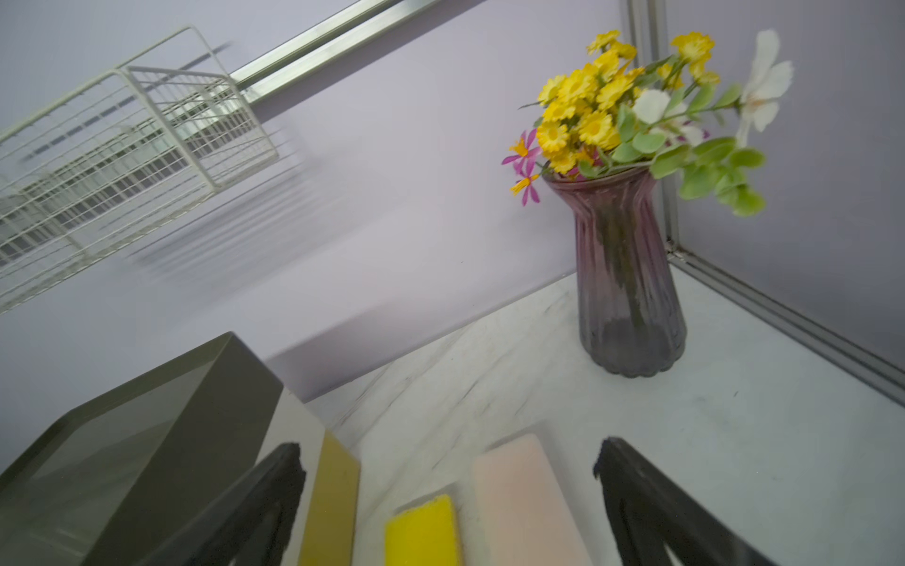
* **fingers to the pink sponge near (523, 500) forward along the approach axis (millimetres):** 100
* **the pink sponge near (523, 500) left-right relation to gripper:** right
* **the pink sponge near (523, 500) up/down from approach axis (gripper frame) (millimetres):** 190 down
